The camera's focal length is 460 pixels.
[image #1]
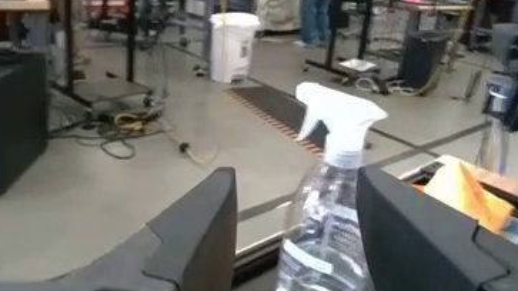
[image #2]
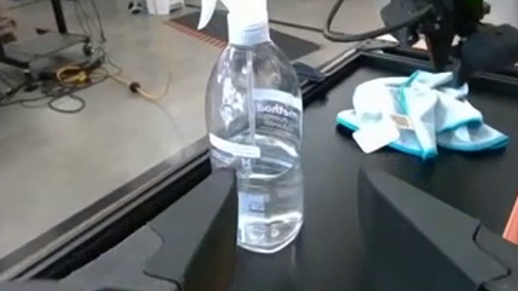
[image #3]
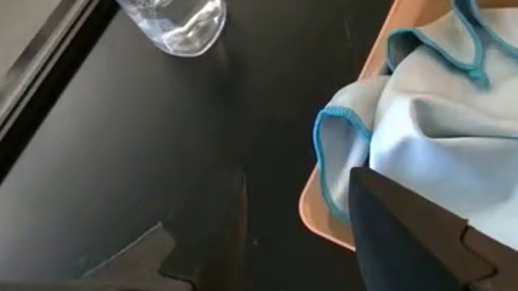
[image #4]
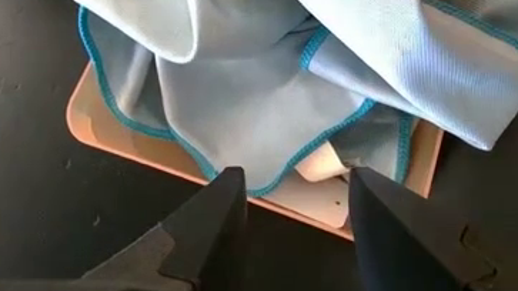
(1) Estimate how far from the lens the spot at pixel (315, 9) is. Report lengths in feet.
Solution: around 0.5 feet
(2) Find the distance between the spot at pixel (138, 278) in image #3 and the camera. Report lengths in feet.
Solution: around 0.2 feet
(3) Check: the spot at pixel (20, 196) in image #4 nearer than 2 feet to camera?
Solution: yes
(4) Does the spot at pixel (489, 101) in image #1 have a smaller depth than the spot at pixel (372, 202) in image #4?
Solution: no
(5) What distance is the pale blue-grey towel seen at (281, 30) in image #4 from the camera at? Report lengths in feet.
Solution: around 0.6 feet
